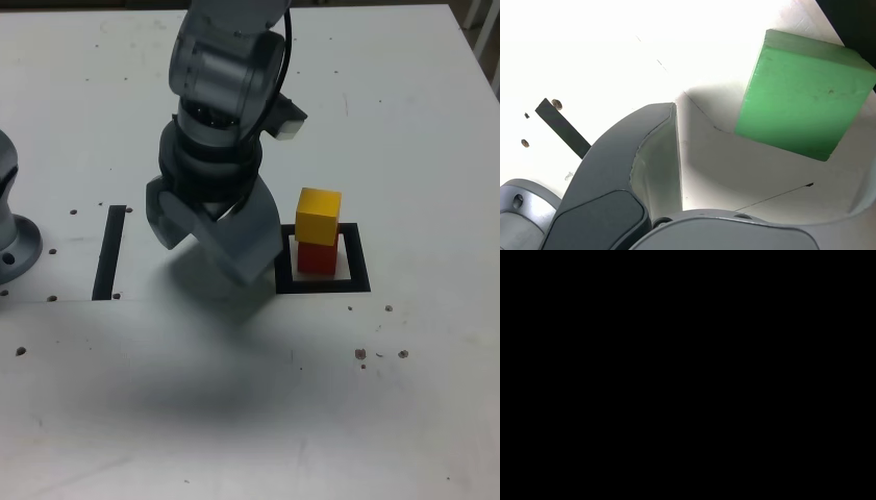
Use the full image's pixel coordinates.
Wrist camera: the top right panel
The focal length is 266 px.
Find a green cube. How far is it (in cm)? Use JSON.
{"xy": [812, 96], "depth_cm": 9.9}
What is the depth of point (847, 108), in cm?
9.7
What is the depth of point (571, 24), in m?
0.163
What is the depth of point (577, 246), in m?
0.062
